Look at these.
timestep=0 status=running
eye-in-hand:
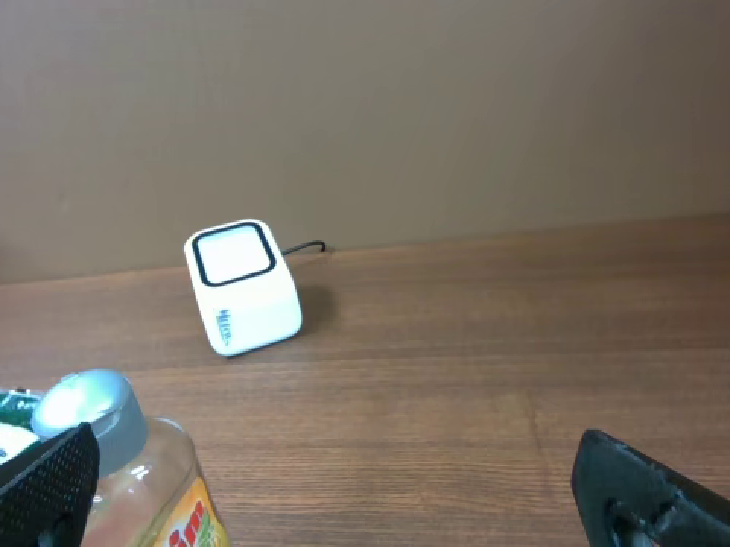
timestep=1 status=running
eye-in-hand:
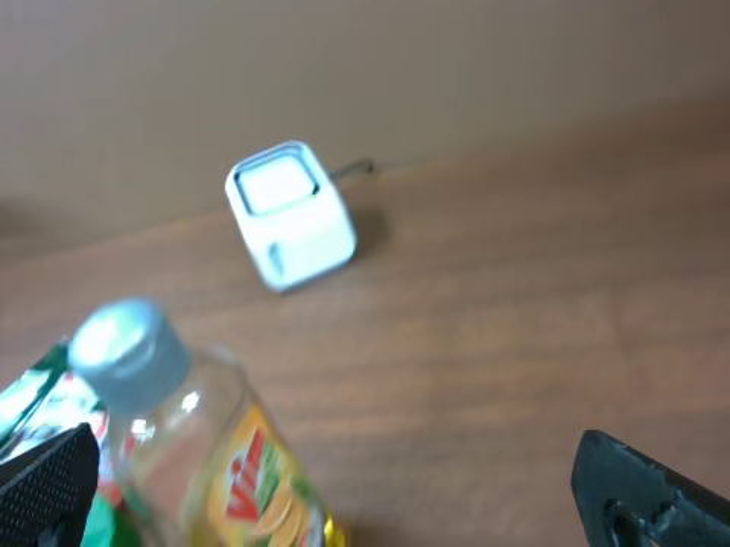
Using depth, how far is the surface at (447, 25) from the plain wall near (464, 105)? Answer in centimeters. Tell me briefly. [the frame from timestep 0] roughly 8.3 cm
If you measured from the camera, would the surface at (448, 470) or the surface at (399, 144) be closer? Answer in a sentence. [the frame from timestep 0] The surface at (448, 470) is closer to the camera.
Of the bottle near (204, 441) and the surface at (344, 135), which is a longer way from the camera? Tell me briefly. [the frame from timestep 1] The surface at (344, 135), by depth.
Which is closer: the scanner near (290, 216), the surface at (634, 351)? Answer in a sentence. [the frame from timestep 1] That's the surface at (634, 351).
